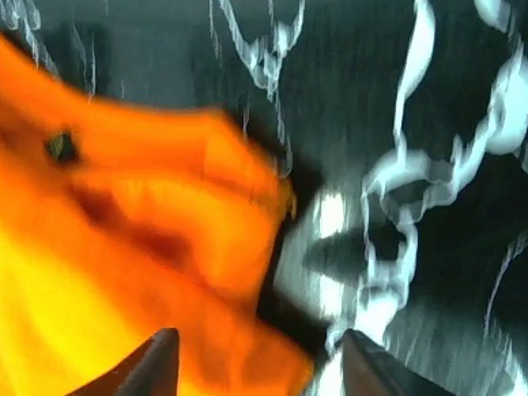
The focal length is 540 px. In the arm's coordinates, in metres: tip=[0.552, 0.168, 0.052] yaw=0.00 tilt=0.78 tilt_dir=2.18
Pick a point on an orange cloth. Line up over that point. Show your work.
Orange cloth: pixel (29, 268)
Going straight down, the gripper lands at: (314, 303)
Gap right in the picture ≈ -0.088 m
Gap up in the picture ≈ 0.012 m
Picture right, in the arm's axes = (cos(yaw), sin(yaw)) = (cos(0.00), sin(0.00)) = (1.000, 0.000)
Picture up, in the arm's axes = (-sin(yaw), cos(yaw)) = (0.000, 1.000)
Move = gap right × picture right + gap up × picture up = -0.088 × (1.000, 0.000) + 0.012 × (0.000, 1.000) = (-0.088, 0.012) m
Target = tip + move = (0.552, 0.168) + (-0.088, 0.012) = (0.464, 0.180) m
Distance to move = √((-0.088)² + 0.012²) = 0.089 m
Lined up to begin with (within 0.02 m)? 0.089 ≥ 0.02, so no
